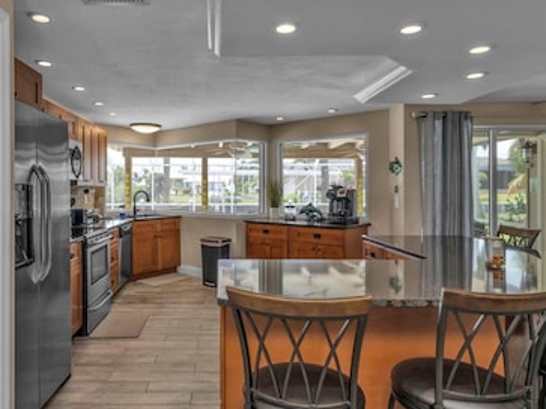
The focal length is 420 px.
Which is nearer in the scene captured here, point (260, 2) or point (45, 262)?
point (260, 2)

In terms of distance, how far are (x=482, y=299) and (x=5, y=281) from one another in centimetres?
190

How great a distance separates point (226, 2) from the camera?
1.91m

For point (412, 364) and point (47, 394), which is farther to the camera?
point (47, 394)

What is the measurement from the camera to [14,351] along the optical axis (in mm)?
2014

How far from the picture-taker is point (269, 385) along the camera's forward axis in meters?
1.64

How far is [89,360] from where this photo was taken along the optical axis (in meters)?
3.25

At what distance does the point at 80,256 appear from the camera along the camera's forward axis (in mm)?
3655

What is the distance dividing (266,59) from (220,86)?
0.89 meters

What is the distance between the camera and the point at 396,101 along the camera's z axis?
4500 millimetres

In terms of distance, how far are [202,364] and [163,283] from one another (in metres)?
2.84

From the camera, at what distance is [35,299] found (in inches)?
92.9

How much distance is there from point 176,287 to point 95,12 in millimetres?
4061

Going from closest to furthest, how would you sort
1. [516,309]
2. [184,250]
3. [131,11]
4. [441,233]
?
[516,309] < [131,11] < [441,233] < [184,250]

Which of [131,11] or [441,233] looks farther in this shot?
[441,233]

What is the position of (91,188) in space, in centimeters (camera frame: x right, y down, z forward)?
(-258, -23, 560)

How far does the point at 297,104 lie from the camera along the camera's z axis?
5.21 metres

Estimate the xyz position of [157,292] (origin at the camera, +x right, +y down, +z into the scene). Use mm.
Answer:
(-1555, 1158, 5409)

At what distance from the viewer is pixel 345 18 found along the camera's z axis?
218 centimetres

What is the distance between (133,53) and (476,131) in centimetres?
431

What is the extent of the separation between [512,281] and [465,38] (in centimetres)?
139

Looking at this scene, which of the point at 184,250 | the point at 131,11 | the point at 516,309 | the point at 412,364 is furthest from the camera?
the point at 184,250

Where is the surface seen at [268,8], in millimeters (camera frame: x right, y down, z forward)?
(-32, -945, 1992)
